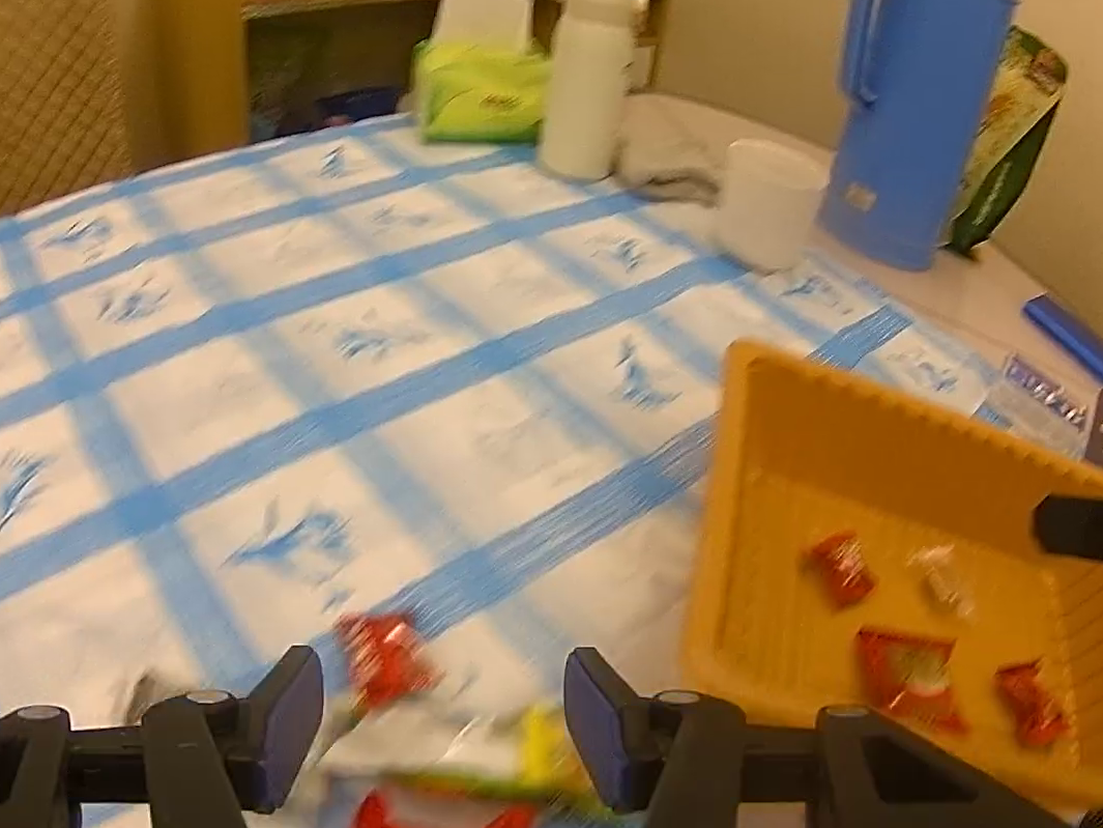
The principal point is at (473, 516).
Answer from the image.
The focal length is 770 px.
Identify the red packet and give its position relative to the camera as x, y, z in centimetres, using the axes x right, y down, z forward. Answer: -2.3, 6.9, 29.2
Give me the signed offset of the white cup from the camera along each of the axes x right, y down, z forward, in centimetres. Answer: 24.4, -20.2, 51.6
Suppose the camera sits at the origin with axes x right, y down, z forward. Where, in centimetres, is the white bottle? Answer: 11.8, -33.1, 58.1
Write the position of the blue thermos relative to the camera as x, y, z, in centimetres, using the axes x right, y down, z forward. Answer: 40.5, -33.5, 50.0
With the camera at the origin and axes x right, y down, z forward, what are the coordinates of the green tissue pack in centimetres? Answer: 2.9, -34.8, 64.9
